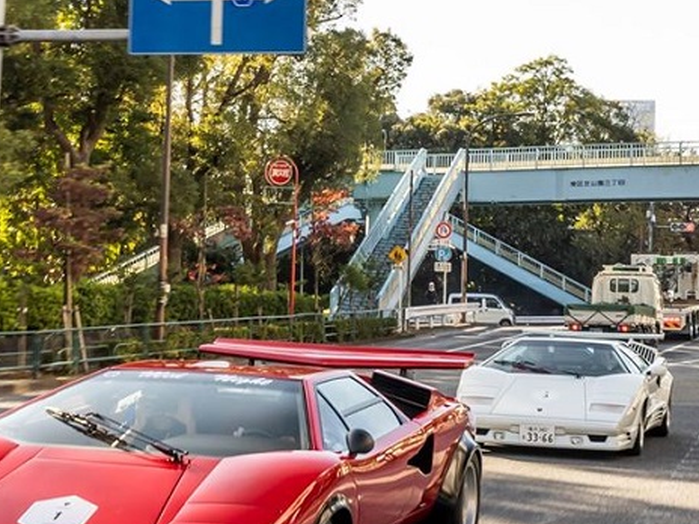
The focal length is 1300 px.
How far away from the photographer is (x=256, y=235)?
4386 centimetres

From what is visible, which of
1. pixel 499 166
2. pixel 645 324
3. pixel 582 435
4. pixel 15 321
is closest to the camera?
pixel 582 435

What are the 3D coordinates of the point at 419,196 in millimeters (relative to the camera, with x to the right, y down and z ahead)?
(3685, -3433, 67960)

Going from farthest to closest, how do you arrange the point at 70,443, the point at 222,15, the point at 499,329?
the point at 499,329
the point at 222,15
the point at 70,443

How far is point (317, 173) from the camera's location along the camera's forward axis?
144ft

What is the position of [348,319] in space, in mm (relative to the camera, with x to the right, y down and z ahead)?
(-19, 1893, 42211)

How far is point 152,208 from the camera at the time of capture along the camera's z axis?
37.6 m

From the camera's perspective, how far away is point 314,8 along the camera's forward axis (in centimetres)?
4207

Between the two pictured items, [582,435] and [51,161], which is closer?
[582,435]

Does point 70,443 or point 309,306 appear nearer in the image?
point 70,443

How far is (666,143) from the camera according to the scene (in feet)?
204

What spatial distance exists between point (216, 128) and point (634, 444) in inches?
1111

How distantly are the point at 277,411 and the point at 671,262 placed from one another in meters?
47.2

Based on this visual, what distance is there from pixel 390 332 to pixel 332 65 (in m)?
10.1

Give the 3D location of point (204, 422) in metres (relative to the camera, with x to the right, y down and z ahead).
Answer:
(-0.70, 0.77, 6.22)

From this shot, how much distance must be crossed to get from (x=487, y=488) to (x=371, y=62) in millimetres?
34906

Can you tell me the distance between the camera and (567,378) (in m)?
14.1

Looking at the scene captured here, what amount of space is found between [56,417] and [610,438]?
8380 millimetres

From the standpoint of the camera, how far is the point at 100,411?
6.28m

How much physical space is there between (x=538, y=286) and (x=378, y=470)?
65.9 metres

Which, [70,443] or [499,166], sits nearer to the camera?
[70,443]

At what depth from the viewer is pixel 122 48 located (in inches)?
1328

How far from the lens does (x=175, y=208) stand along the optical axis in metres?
37.7
